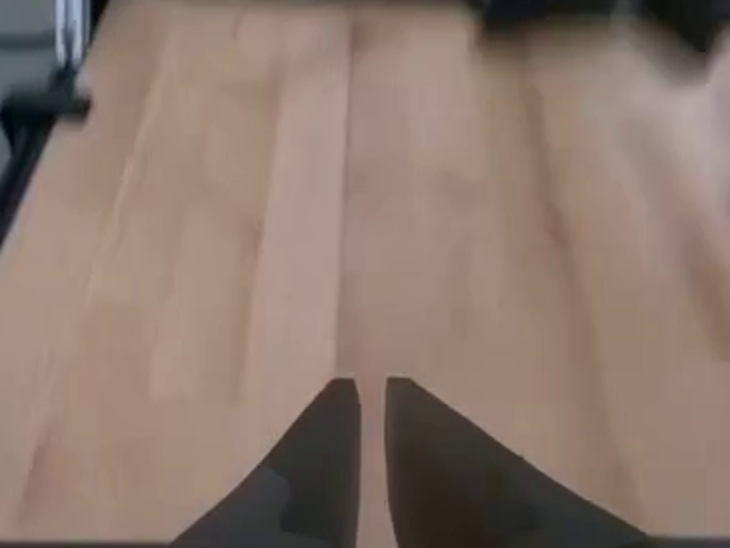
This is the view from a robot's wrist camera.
(1) Can you tell how far point 519,351 is from the camera?
Solution: 35.2 cm
(2) What's the z-distance of point 67,323 from the camera?
Solution: 33.9 cm
(3) Tell me how far into the scene point 675,311 sits, measured from the camera.
Solution: 37.9 cm
(4) Give the depth of point 489,75 relative to the camera.
Solution: 50.0 cm
(5) Identify whichever of point 539,433 and point 101,207 lies farther from the camera.
Solution: point 101,207
(6) Tell me the distance from the viewpoint to point 397,483.
Solution: 9.7 cm
